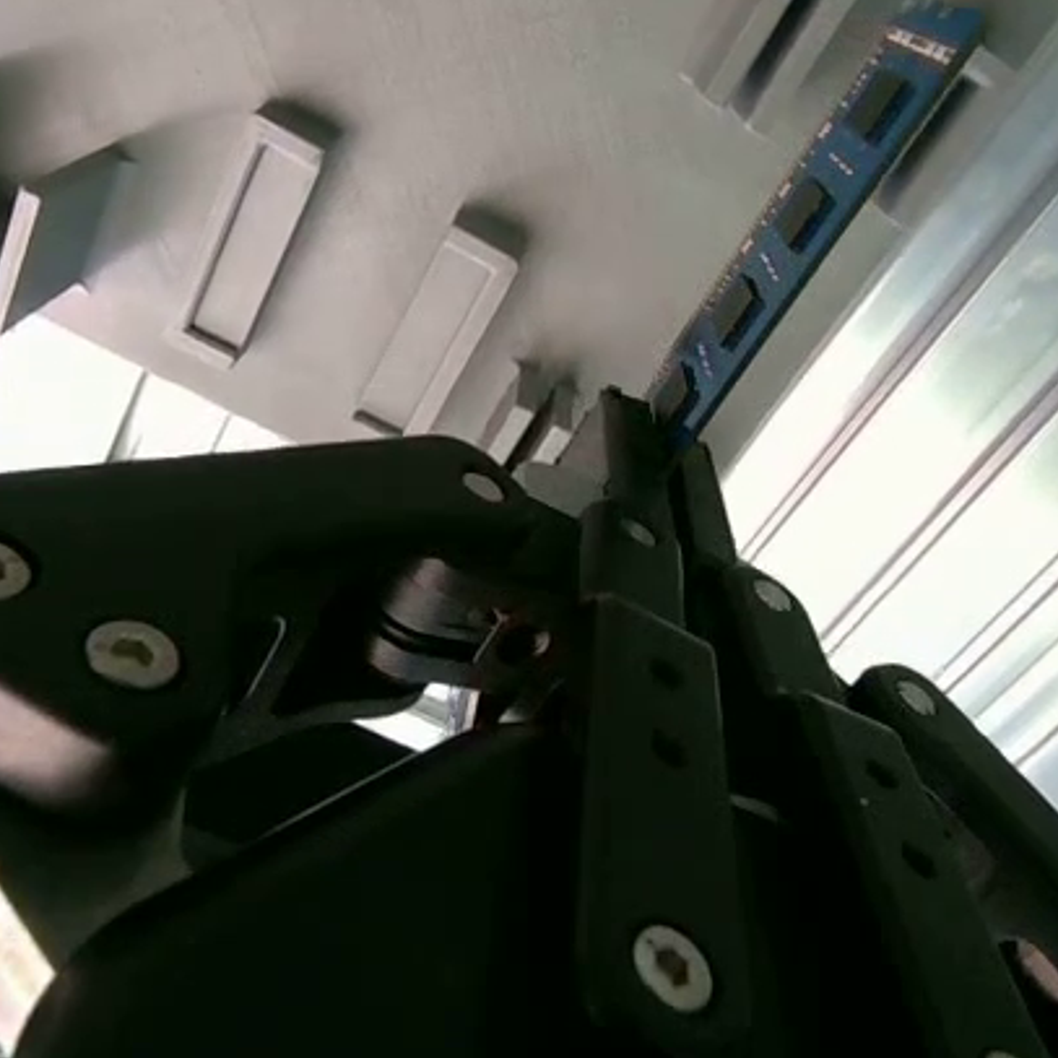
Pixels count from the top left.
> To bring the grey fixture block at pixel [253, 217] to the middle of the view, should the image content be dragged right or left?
Right.
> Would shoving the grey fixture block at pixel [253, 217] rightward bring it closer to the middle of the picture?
Yes.
